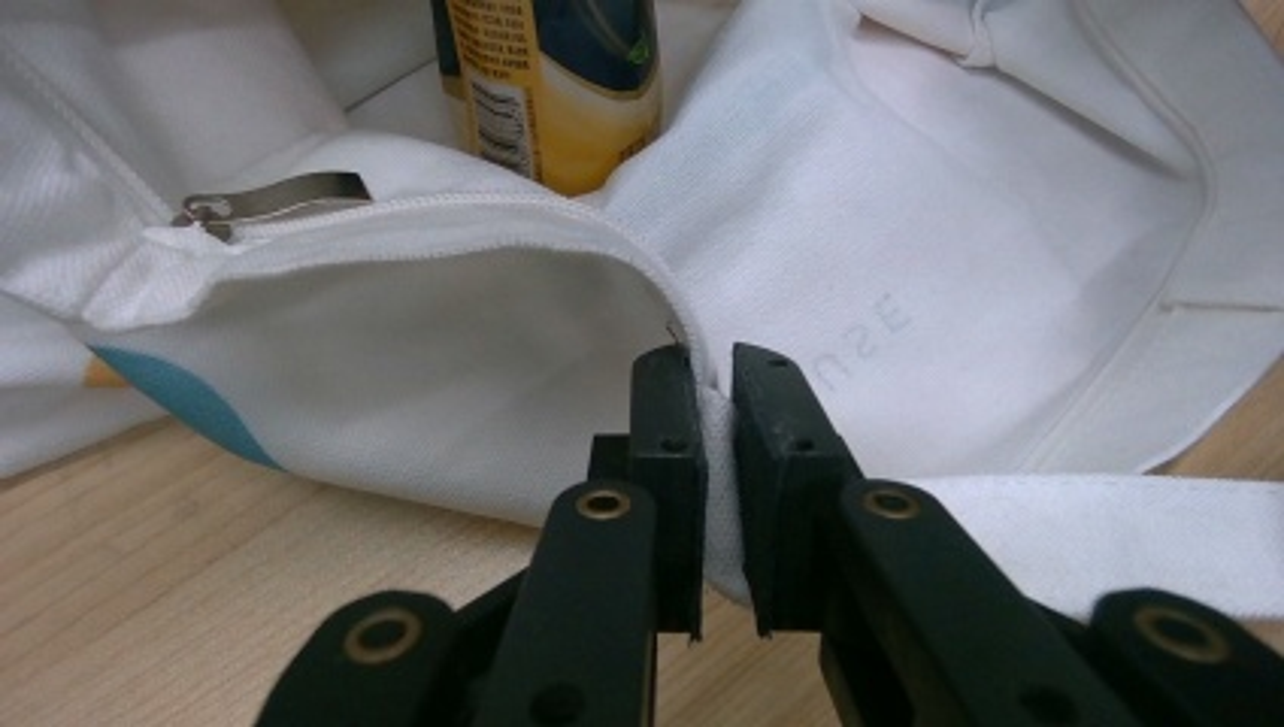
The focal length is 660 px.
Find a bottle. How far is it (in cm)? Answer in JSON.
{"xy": [552, 83], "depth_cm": 15.3}
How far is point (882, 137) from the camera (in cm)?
16.4
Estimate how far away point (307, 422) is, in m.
0.10
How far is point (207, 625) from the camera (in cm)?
13.4
